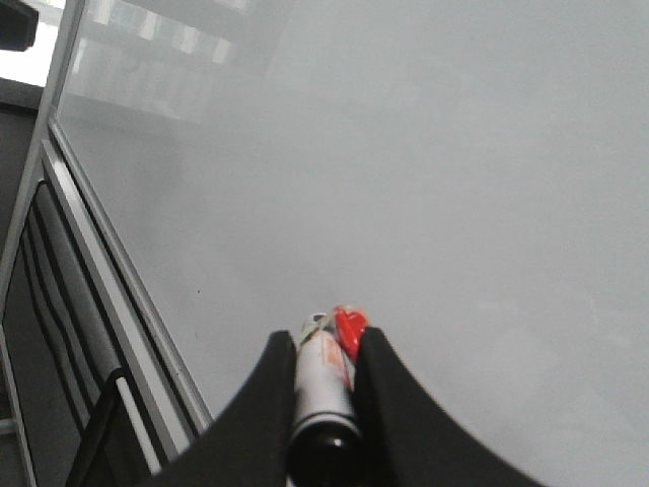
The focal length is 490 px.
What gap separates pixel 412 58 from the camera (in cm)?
27.2

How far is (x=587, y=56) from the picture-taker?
20.6 cm

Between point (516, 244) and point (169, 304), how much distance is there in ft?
1.064

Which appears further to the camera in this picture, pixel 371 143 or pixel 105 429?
pixel 105 429

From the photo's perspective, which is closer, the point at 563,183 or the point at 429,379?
the point at 563,183

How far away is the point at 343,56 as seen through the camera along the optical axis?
311 mm

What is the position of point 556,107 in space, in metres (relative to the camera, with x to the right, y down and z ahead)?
(0.097, -0.054, 0.214)

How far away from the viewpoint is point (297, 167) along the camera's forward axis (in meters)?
0.335

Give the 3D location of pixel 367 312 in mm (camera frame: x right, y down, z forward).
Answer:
(22, 46, 285)

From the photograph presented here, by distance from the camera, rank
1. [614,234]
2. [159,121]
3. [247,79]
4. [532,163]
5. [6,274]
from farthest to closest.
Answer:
[6,274], [159,121], [247,79], [532,163], [614,234]

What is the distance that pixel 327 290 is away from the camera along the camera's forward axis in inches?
12.17

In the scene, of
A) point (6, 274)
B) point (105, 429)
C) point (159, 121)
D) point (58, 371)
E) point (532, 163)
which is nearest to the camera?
point (532, 163)

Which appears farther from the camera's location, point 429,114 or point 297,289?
point 297,289

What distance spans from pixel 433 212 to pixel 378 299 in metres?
0.059

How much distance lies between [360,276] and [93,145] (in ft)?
1.516

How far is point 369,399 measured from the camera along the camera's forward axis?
87 millimetres

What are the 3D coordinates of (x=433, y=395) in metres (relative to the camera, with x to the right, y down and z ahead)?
(0.053, 0.082, 0.251)

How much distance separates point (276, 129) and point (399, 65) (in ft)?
0.359

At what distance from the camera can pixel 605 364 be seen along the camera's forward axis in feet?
0.642

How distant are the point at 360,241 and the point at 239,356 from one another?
0.470 feet

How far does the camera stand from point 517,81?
22.8cm

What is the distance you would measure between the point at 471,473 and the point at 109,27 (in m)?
0.661

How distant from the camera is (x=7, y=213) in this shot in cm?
85.2
